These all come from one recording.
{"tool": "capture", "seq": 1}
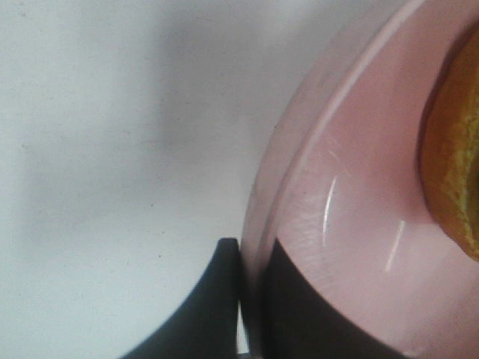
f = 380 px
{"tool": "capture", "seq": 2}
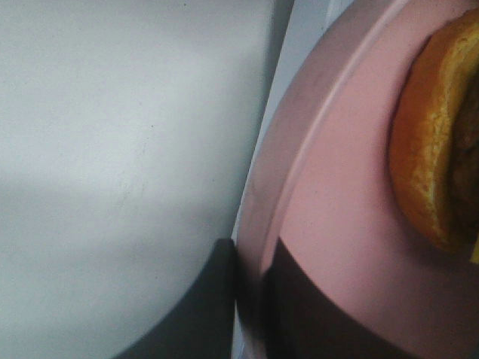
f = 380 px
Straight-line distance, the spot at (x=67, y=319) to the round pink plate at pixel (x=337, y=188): 0.14 meters.
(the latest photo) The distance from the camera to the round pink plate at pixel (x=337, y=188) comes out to 0.14 meters.
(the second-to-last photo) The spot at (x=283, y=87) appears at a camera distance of 0.18 meters.
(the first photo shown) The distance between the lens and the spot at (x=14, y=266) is 0.16 meters.
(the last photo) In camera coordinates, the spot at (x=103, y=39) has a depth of 0.17 meters.
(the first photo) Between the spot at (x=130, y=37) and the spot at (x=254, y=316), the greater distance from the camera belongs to the spot at (x=130, y=37).
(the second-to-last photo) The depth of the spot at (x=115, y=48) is 0.15 meters.
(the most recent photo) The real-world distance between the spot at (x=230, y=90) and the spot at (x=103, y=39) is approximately 0.07 meters.
